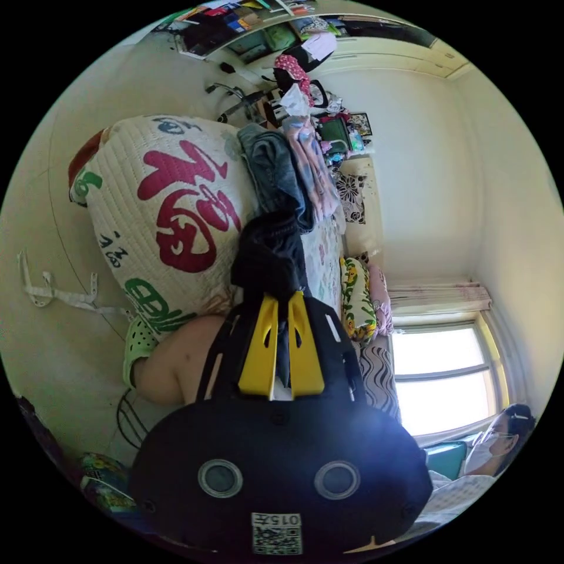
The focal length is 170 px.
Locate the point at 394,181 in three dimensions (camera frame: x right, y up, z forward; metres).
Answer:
(1.669, 1.619, 1.871)

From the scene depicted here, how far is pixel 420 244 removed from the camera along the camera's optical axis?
2199mm

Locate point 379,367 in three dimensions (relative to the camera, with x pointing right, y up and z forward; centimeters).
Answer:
(101.2, -84.5, 147.3)

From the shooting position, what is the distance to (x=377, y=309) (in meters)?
1.77

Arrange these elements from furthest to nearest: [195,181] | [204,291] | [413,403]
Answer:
[413,403], [204,291], [195,181]

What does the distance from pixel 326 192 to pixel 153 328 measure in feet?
1.73

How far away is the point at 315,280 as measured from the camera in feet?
2.77

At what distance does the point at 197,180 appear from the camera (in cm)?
20.6

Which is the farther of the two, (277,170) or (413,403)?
(413,403)

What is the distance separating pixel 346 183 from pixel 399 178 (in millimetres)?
990

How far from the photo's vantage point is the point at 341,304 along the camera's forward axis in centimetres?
182.1

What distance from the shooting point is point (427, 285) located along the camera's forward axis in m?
2.25

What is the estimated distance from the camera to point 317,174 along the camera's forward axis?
335mm

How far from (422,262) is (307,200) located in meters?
3.12

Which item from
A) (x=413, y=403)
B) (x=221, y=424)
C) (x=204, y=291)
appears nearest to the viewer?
(x=221, y=424)

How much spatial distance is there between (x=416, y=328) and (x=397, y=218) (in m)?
1.79

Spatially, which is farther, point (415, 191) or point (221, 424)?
point (415, 191)

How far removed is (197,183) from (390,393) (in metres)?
1.95

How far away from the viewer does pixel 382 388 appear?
4.198 ft

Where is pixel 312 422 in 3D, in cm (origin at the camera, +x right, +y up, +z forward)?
(0.9, -4.5, 4.4)

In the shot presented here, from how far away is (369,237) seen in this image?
2419 mm

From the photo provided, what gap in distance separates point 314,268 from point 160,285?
71.7 cm

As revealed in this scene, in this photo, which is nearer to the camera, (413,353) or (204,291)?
(204,291)
